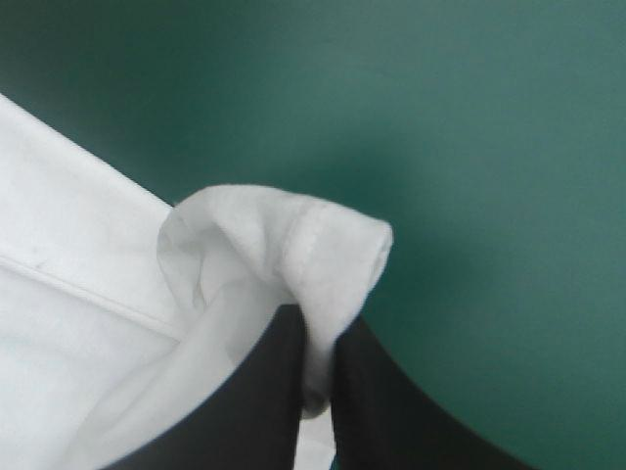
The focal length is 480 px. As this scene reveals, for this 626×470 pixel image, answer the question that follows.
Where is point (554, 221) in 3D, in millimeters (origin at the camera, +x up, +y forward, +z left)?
(-3, 177, -88)

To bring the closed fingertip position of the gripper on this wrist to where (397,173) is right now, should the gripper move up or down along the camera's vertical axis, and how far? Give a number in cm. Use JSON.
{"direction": "up", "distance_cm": 4.6}

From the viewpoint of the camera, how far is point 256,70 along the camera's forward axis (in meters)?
0.181

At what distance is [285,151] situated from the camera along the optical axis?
0.183 metres

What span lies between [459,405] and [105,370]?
13.9 cm

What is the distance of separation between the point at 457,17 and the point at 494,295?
102mm

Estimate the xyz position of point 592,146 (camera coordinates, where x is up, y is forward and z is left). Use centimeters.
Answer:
(2.3, 17.4, -10.0)

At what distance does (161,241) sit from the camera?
185 mm

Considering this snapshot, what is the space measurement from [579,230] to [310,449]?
0.426 ft

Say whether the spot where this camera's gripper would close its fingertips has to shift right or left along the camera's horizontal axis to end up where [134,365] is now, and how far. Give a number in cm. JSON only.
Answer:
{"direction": "left", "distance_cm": 7.2}

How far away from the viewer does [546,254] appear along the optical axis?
17.8 cm

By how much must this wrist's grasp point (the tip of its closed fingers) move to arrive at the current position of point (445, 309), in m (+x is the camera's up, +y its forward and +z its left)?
(-0.005, 0.060, -0.049)

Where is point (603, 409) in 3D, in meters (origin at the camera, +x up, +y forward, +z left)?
(-0.073, 0.180, -0.108)

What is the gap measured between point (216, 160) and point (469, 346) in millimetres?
119

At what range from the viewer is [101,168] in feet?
0.621

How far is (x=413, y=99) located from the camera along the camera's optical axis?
177 millimetres

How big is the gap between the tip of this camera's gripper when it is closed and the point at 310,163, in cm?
7.8

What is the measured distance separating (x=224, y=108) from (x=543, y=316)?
14.2 centimetres

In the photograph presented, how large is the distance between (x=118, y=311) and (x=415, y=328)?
0.116 meters

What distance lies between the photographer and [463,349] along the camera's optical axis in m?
0.183

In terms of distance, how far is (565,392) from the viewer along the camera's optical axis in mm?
181

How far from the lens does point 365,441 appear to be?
66 millimetres
